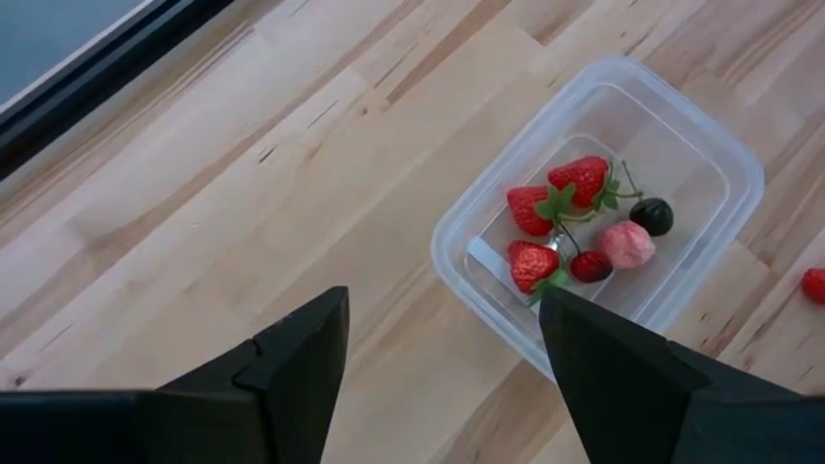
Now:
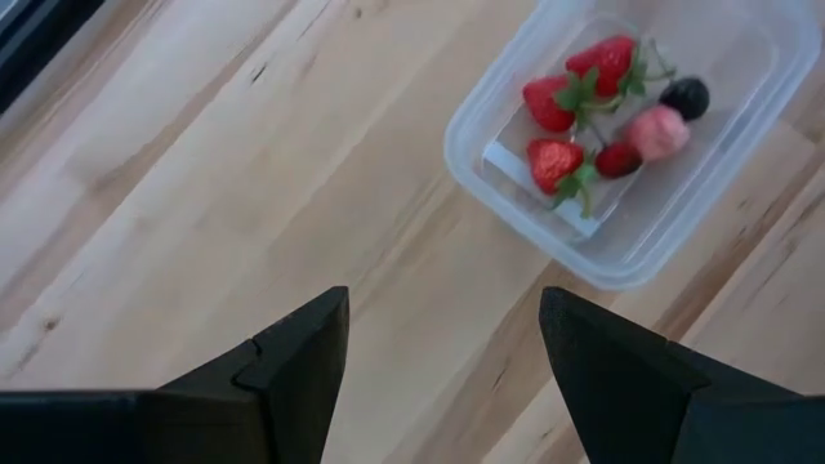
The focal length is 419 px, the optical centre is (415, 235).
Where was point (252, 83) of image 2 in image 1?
[259, 163]
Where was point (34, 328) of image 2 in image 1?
[5, 380]
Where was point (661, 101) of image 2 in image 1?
[631, 217]
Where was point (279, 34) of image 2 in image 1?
[290, 122]
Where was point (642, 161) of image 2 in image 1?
[612, 270]
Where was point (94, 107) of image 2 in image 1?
[108, 170]
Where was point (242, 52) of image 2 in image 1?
[255, 135]
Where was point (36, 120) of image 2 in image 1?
[50, 177]
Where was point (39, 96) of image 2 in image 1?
[58, 155]
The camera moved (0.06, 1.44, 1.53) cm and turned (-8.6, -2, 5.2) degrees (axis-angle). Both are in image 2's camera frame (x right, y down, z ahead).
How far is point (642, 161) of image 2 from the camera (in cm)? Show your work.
Match in image 1: (612, 270)
Lens distortion: small
Corrected for the turn = (612, 270) rotated by (8.6, 2, -5.2) degrees = (630, 188)
Shift in y = 188 - 161 = 27 px
Pixels from centre = 188 - 235 = -47 px
Depth = (focal length * move down - pixels from centre * move ahead) / shift = (419 * 1.44 - (-47) * 1.53) / 27 = (603.36 - (-71.91)) / 27 = 675.27 / 27 = 25.0 cm
